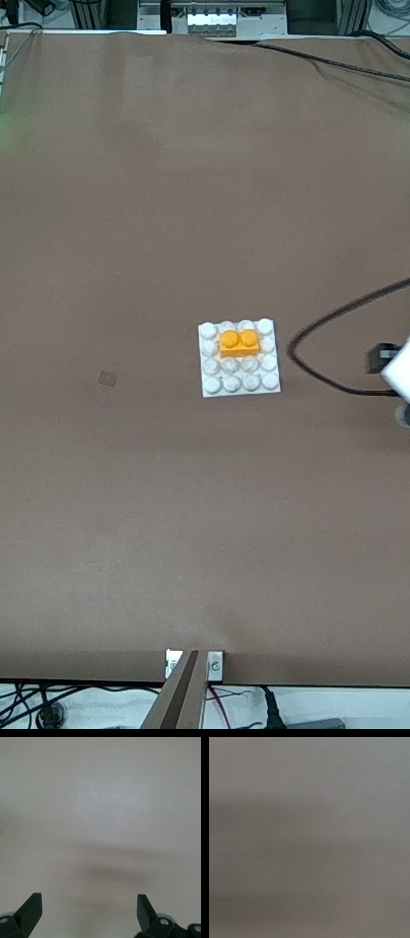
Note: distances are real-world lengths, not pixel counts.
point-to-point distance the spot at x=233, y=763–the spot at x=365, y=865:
152 mm.
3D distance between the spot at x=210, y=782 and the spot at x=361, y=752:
136 mm.
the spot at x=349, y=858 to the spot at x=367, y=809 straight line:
47 mm.
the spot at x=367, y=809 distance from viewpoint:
348 mm.
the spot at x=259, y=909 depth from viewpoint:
364 mm.
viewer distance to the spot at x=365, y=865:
358 mm.
